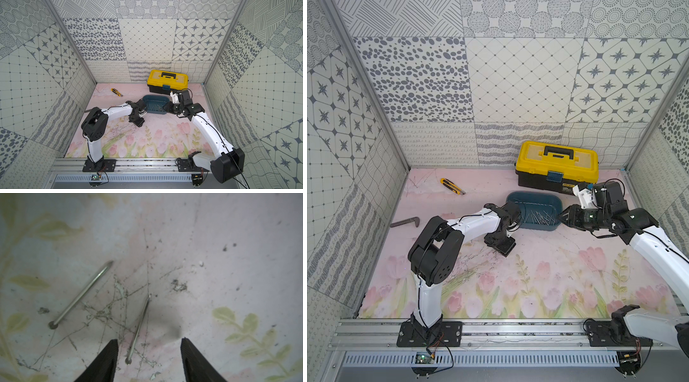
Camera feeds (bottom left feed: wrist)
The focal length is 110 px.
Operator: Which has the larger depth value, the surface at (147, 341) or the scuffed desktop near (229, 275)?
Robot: The surface at (147, 341).
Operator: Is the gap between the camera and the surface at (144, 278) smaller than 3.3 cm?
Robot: No.
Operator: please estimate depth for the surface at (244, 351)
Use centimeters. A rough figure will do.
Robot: Around 11 cm.
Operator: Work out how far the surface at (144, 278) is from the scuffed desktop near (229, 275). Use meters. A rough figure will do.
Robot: Around 0.06 m.
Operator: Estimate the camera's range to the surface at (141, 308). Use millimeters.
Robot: Around 89 mm.
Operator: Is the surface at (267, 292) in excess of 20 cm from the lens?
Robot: No.
